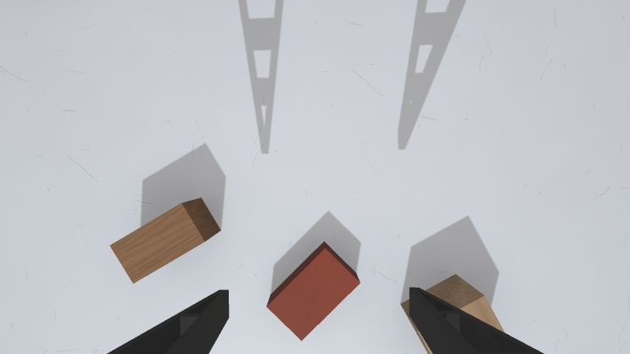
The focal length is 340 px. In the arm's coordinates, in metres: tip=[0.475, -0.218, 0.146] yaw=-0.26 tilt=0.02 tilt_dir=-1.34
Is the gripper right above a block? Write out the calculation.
Block: at (313, 291)
Spot straight below the gripper: (317, 267)
Error right in the picture ≈ -0.001 m
Error up in the picture ≈ -0.014 m
Picture right, in the arm's axes = (cos(yaw), sin(yaw)) = (cos(-0.26), sin(-0.26)) = (0.966, -0.257)
Picture up, in the arm's axes = (-sin(yaw), cos(yaw)) = (0.257, 0.966)
Move = error right × picture right + error up × picture up = -0.001 × (0.966, -0.257) + (-0.014) × (0.257, 0.966) = (-0.005, -0.013) m
Goal = tip + move = (0.475, -0.218) + (-0.005, -0.013) = (0.470, -0.231) m
Distance to move = √((-0.005)² + (-0.013)²) = 0.014 m
Lined up (within 0.02 m)? 0.014 < 0.02, so yes
